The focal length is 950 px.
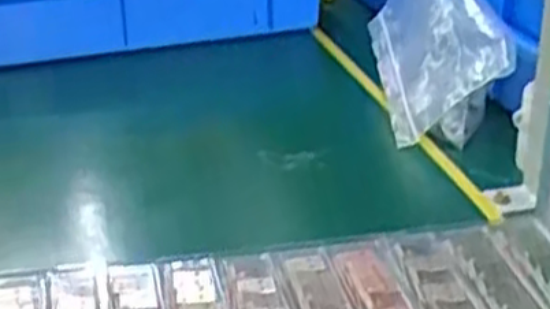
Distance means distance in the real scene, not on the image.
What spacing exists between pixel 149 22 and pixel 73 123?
0.145 metres

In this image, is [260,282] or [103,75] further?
[103,75]

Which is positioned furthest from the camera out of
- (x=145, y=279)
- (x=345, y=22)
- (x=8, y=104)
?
(x=345, y=22)

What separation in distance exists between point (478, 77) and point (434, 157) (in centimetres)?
7.7

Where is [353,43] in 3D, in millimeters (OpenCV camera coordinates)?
(89, -126, 1079)

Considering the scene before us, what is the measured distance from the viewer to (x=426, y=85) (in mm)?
743

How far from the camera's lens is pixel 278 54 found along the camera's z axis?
0.955m

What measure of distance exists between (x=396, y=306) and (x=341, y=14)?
0.668m

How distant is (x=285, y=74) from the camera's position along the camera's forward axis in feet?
3.126

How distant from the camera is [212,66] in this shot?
0.928 meters

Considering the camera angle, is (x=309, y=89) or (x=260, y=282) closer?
(x=260, y=282)

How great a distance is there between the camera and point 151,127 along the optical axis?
35.30 inches

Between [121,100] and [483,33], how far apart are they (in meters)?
0.350

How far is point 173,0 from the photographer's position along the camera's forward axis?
3.101ft

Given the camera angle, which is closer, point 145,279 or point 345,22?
point 145,279

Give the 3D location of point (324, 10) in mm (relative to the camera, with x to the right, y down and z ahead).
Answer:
(54, -157, 1038)

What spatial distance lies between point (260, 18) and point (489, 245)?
18.69 inches

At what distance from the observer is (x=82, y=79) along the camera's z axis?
0.907 meters

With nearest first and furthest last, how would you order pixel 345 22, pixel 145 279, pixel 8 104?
pixel 145 279, pixel 8 104, pixel 345 22

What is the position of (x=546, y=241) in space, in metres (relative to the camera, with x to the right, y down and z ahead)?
(0.133, 0.043, 0.476)

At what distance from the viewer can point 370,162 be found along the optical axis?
76.5 centimetres

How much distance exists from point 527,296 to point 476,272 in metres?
0.028

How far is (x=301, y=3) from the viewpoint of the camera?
37.16 inches
